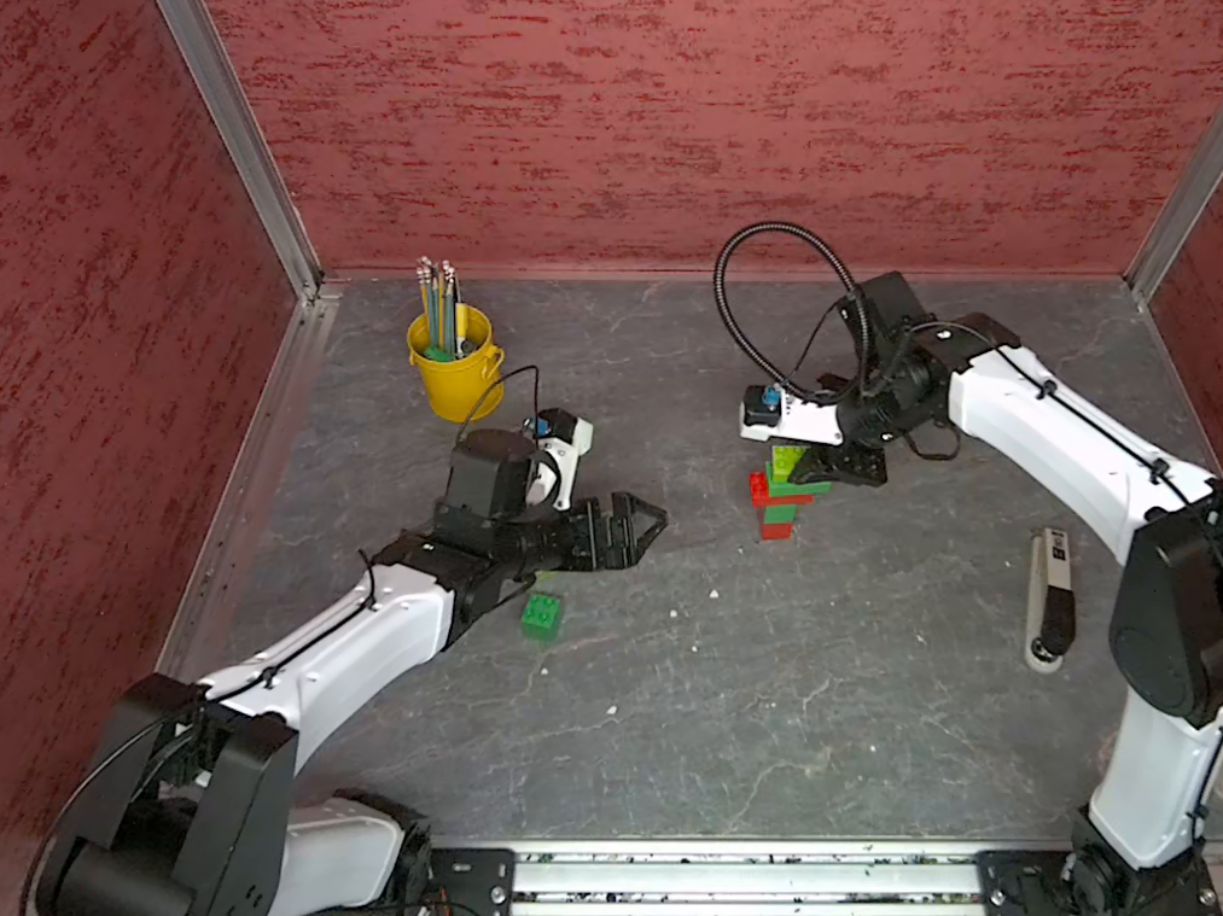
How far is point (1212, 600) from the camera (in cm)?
48.8
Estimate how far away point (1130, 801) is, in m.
0.624
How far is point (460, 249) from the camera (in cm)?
123.6
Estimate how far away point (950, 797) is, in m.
0.816
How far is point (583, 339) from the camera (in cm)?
116.7
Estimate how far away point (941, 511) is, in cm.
100.6
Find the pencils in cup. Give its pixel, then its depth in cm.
(441, 307), 100.8 cm
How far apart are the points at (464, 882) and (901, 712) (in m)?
0.431
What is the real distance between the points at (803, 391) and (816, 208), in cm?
46.0
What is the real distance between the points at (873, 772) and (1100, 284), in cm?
76.2
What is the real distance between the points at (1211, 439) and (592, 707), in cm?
84.9
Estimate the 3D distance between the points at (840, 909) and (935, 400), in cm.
46.0
